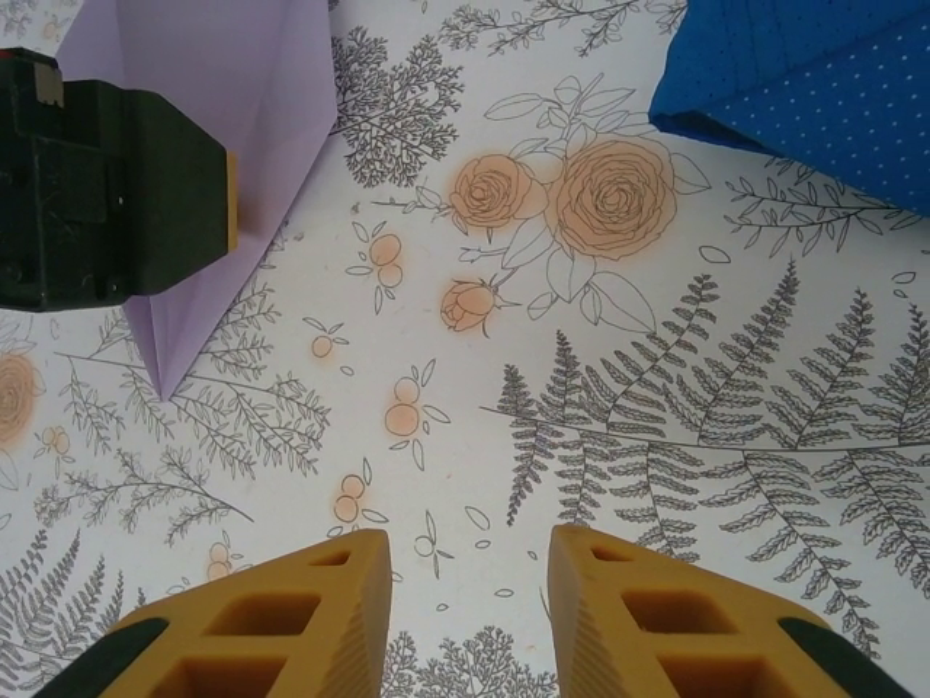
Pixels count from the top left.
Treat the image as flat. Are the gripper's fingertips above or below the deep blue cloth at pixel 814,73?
below
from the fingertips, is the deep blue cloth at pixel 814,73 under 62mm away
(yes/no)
no
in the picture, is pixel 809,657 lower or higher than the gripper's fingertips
lower
